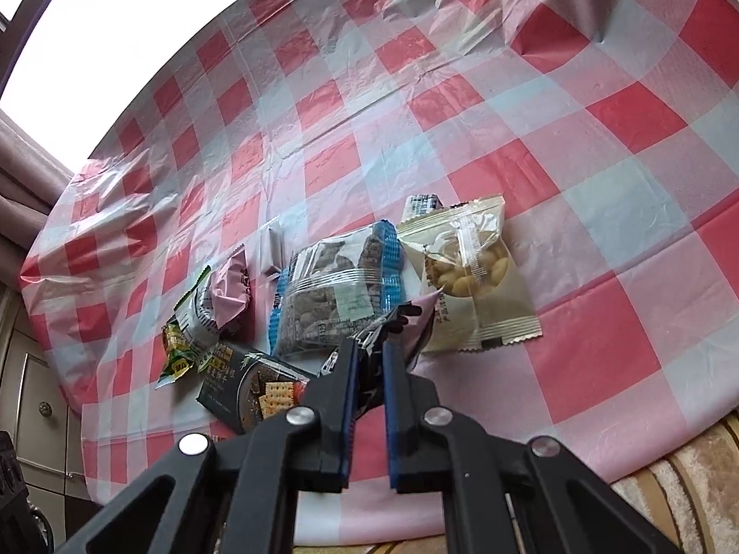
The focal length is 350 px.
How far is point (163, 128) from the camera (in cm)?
47.9
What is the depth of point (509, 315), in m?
0.157
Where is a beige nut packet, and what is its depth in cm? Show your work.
Location: (459, 255)
Edges: (421, 291), (516, 265)
Size in the image = sqrt((516 - 421)^2 + (291 - 265)^2) = 98 px
True size: about 4.9 cm
Distance = focal length * true size / size in the image = 350 * 4.9 / 98 = 17.5 cm
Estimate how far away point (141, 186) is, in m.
0.478
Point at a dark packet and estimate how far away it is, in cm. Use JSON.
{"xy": [236, 376], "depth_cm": 21.2}
